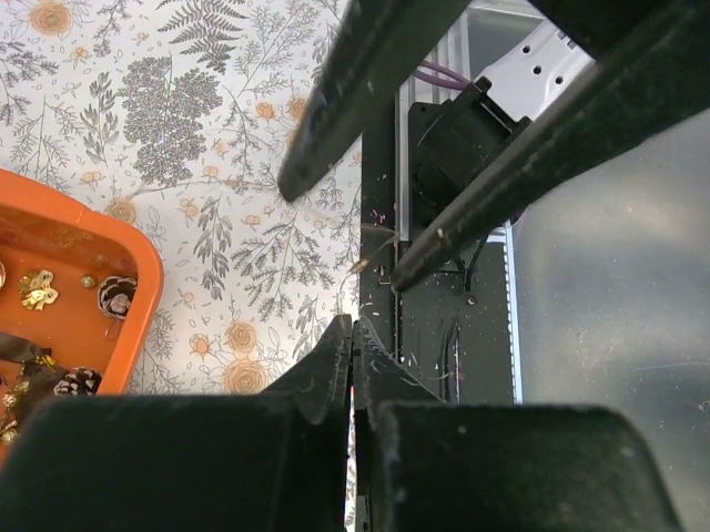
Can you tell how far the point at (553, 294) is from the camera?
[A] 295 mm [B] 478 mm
B

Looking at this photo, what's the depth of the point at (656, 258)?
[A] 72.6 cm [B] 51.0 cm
B

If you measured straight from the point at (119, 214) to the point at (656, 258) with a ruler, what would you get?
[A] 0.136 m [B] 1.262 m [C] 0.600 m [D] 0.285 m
C

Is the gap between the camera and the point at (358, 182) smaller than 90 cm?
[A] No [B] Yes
B

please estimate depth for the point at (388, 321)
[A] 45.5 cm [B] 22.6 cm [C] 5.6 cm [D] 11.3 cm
A

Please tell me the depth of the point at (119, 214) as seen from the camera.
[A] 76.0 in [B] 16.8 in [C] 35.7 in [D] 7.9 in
B

